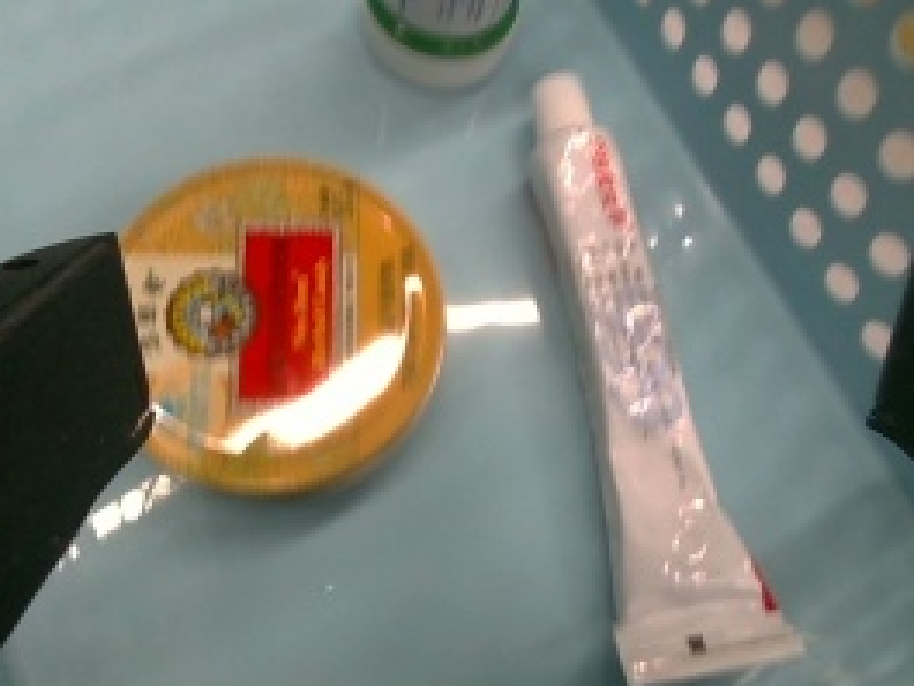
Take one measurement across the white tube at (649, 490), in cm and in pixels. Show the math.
Physical size ≈ 11.2 cm
Edge pixels: (534, 183), (718, 673)
Size in pixels = √((718 - 534)² + (673 - 183)²) = 523 px
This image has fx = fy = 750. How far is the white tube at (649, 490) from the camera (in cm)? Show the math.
Distance from the camera = focal length · physical size / size in pixels = 750 · 11.2 / 523 = 16.1 cm
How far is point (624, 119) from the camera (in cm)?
20.0
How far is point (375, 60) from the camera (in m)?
0.20
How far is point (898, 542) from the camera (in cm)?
17.3
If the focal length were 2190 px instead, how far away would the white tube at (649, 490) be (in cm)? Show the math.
Distance from the camera = focal length · physical size / size in pixels = 2190 · 11.2 / 523 = 46.9 cm
